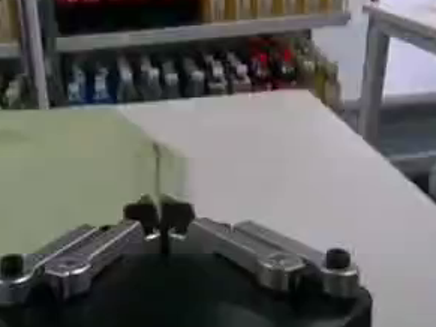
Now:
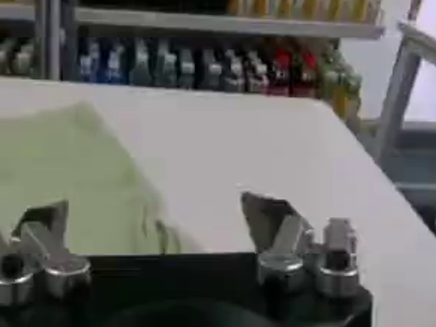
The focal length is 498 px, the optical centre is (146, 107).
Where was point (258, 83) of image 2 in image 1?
[240, 83]
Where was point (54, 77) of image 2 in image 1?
[45, 108]
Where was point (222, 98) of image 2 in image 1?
[210, 101]
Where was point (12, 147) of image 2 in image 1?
[32, 177]
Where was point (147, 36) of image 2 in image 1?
[129, 55]
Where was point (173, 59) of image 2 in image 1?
[156, 73]
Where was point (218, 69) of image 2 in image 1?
[200, 76]
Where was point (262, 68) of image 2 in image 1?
[242, 68]
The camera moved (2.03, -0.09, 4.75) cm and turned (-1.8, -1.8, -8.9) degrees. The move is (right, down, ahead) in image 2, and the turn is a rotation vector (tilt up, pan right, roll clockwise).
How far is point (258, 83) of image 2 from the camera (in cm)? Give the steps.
In image 1: (240, 83)
Lens distortion: small
Corrected for the turn = (240, 83) rotated by (1.8, 1.8, 8.9) degrees = (260, 83)
Shift in x = 260 - 258 = 2 px, too small to triangulate
Estimated depth: about 145.6 cm
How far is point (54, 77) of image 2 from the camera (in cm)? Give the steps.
In image 1: (45, 108)
Lens distortion: small
Corrected for the turn = (45, 108) rotated by (1.8, 1.8, 8.9) degrees = (63, 78)
Shift in x = 63 - 54 = 9 px, too small to triangulate
Estimated depth: about 139.6 cm
